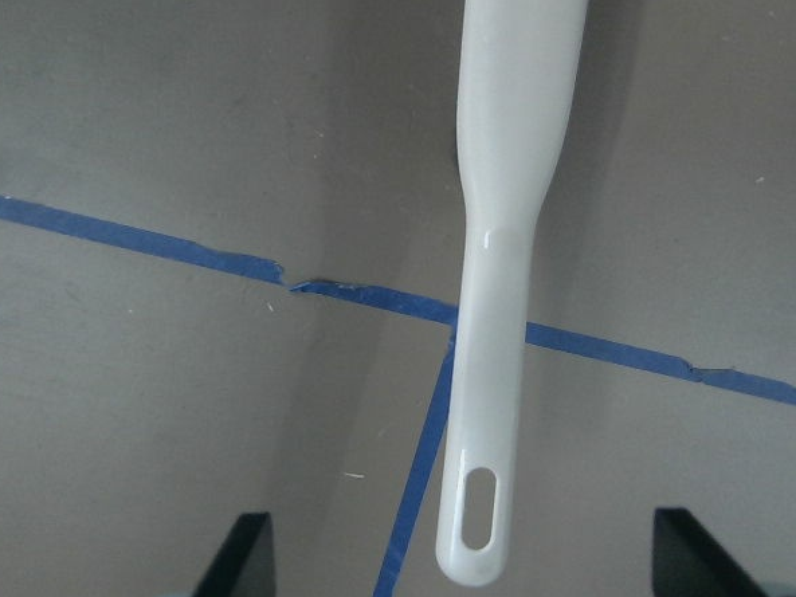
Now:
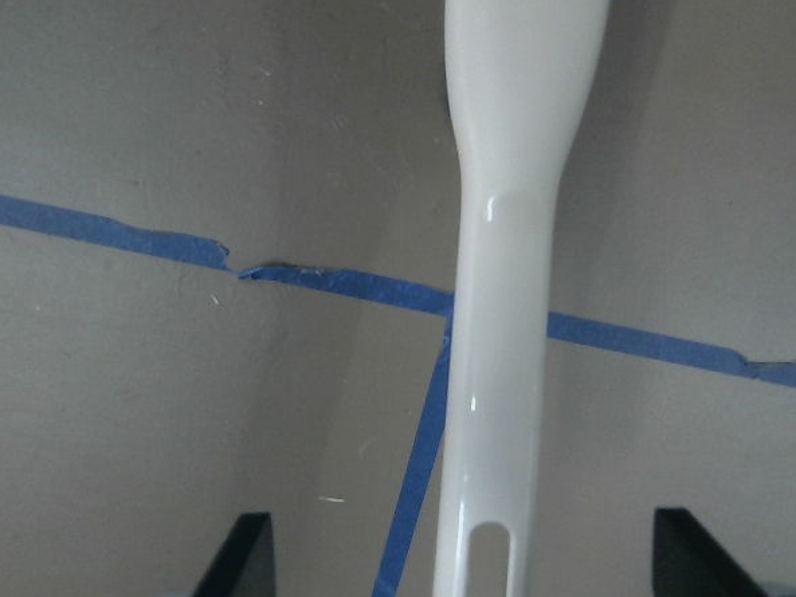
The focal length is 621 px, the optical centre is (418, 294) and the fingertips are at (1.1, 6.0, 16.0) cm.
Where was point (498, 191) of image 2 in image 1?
[493, 226]
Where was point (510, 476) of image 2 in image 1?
[497, 435]
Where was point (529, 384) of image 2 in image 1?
[512, 369]
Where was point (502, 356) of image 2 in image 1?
[493, 348]
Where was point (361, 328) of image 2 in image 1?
[384, 333]
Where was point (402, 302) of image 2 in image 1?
[417, 313]
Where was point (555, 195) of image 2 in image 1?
[533, 230]
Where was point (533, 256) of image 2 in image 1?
[517, 277]
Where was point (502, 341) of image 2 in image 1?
[493, 338]
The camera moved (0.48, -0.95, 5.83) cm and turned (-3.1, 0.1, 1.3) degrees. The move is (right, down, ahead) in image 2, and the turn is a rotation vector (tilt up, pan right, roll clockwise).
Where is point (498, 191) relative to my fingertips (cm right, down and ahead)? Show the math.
In image 1: (493, 226)
Lens distortion: small
With the camera's turn undone = (493, 226) rotated by (3.1, -0.1, -1.3) degrees = (491, 190)
Disparity in x = 491 − 498 = -7 px, too small to triangulate
Depth by eye ≈ 15.0 cm
Right of the camera = (x − centre x) × depth / focal length = (498 − 418) × 15.0 / 621 = 1.9 cm
Down from the camera = (y − centre y) × depth / focal length = (191 − 294) × 15.0 / 621 = -2.5 cm
Offset = (right, down, depth) − fingertips = (1.9, -2.5, 15.0) − (1.1, 6.0, 16.0) = (0.8, -8.5, -1.0) cm
Would the fingertips close on that exact spot? no
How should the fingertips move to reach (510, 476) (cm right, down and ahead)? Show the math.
In image 1: (497, 435)
Lens distortion: small
With the camera's turn undone = (497, 435) rotated by (3.1, -0.1, -1.3) degrees = (498, 398)
Disparity in y = 398 − 476 = -78 px
Pixels from centre = 398 − 294 = 104 px
Depth = (focal length × move down − pixels from centre × move ahead) / disparity = (621 × (-0.95) − 104 × 5.83) / (-78) = (-589.95 − 606.32) / (-78) = -1196.27 / (-78) = 15.3 cm
Right of the camera = (x − centre x) × depth / focal length = (510 − 418) × 15.3 / 621 = 2.3 cm
Down from the camera = (y − centre y) × depth / focal length = (476 − 294) × 15.3 / 621 = 4.5 cm
Offset = (right, down, depth) − fingertips = (2.3, 4.5, 15.3) − (1.1, 6.0, 16.0) = (1.2, -1.5, -0.7) cm
Would the fingertips close on that exact spot? maybe
